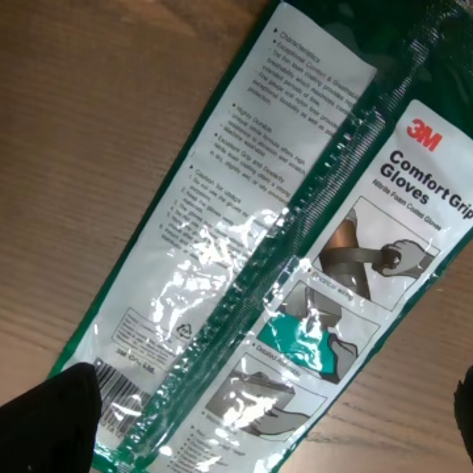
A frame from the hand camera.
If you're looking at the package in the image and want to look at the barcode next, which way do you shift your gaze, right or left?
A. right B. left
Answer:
B.
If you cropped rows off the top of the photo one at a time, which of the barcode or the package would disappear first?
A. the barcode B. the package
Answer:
B.
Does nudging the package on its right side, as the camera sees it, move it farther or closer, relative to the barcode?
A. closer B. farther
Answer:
A.
